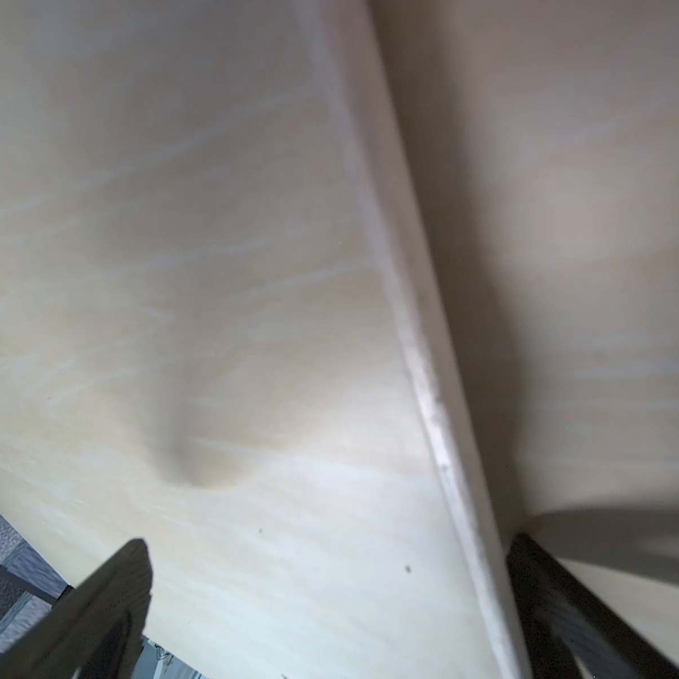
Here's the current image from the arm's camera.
(1) Where does the board @ (148, 133) sit, left or right, with respect to the gripper?
Solution: left
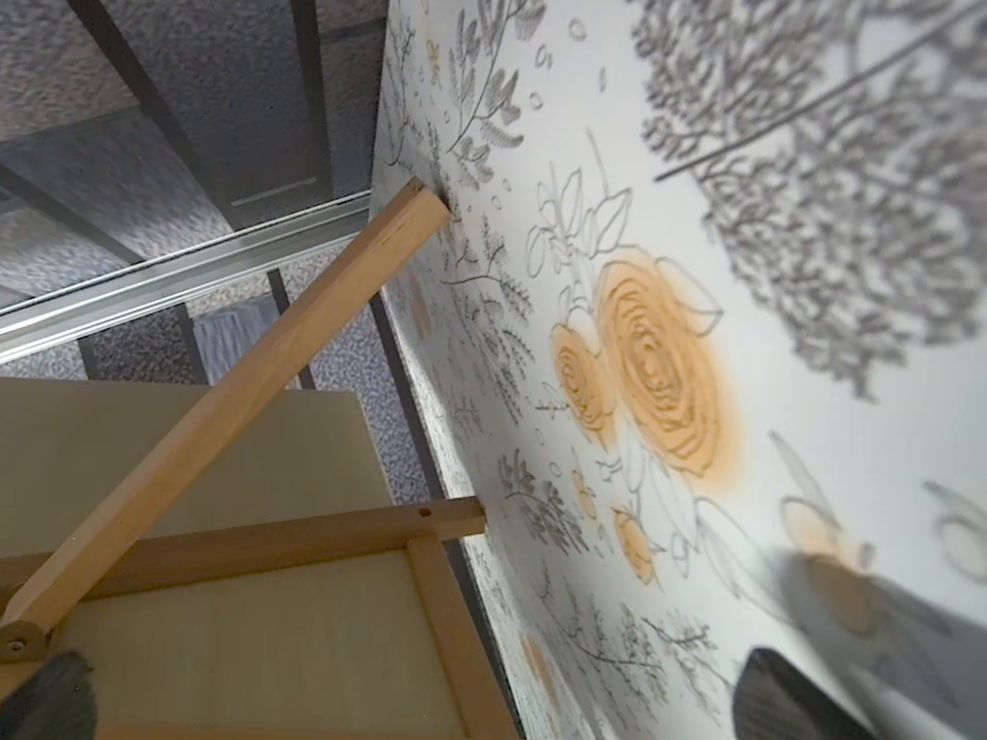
(2) Where does the slat @ (314, 547) sit, left or right, with respect to the gripper?
Solution: left
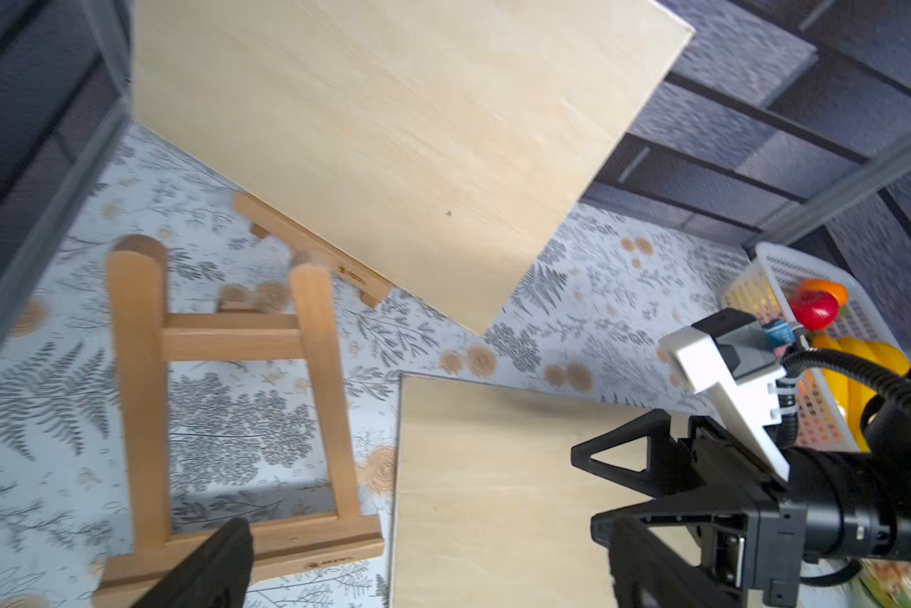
(3) Where does the bare wooden easel @ (299, 544) sit, left or right, with respect to the gripper?
Solution: left
